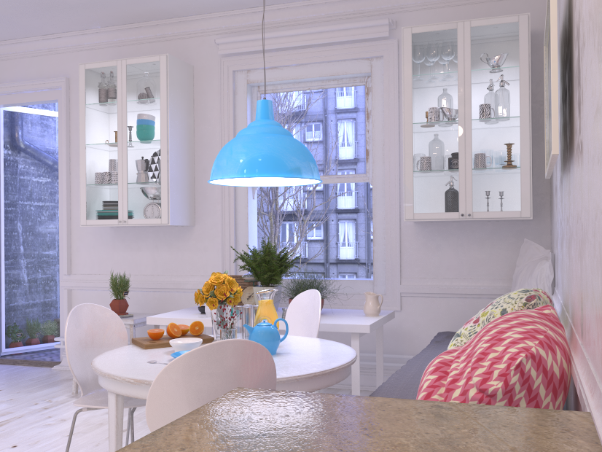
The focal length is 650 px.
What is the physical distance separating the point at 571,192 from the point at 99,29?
14.8 ft

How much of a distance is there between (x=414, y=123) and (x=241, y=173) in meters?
1.77

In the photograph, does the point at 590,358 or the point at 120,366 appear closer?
the point at 590,358

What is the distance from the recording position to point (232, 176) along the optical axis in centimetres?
298

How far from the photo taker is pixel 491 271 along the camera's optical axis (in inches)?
178

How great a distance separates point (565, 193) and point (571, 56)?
61 centimetres

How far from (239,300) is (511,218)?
1973 millimetres

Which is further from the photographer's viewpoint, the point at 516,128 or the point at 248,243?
the point at 248,243

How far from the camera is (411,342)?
15.4ft

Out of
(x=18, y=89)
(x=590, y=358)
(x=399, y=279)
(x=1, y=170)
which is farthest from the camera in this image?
(x=1, y=170)

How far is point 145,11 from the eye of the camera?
515 centimetres

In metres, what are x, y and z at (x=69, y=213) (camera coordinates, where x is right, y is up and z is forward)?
(-2.03, 0.11, 5.72)

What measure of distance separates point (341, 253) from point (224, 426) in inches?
290

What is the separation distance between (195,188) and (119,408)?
9.86 feet

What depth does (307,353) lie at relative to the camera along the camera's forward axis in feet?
9.29

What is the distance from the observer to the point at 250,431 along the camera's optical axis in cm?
100

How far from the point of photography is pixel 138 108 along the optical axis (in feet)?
16.5

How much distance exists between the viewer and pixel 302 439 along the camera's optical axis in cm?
95

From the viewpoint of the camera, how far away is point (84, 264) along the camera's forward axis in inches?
223

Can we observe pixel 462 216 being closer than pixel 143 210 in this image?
Yes

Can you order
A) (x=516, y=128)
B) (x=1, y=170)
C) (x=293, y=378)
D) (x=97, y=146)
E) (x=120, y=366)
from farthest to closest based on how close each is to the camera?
(x=1, y=170) → (x=97, y=146) → (x=516, y=128) → (x=120, y=366) → (x=293, y=378)

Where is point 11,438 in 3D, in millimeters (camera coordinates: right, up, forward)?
(-1660, -1218, 3727)

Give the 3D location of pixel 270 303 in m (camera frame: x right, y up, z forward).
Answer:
(-0.14, -0.36, 3.00)
